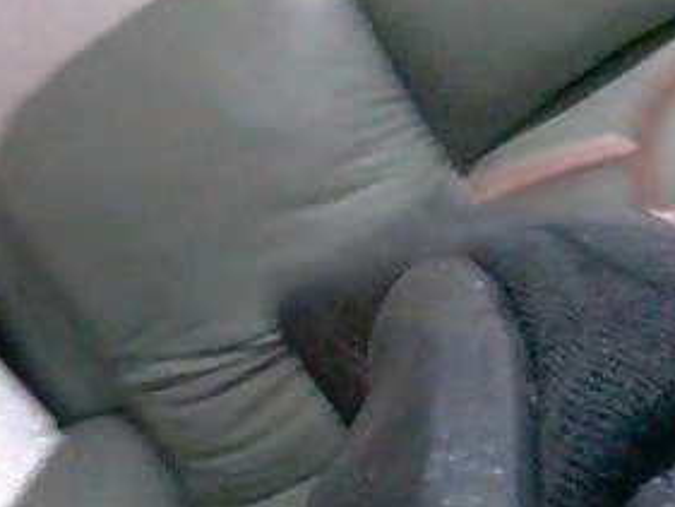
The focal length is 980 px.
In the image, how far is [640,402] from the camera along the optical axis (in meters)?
0.062

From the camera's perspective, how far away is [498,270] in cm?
8.2

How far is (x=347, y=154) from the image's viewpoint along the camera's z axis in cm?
101.2

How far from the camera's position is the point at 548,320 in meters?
0.072

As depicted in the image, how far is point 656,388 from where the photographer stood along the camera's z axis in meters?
0.063

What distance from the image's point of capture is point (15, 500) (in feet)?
3.679

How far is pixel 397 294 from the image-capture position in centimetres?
8.4

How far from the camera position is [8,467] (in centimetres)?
113.9

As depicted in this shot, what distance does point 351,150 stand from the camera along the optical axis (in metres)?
1.014
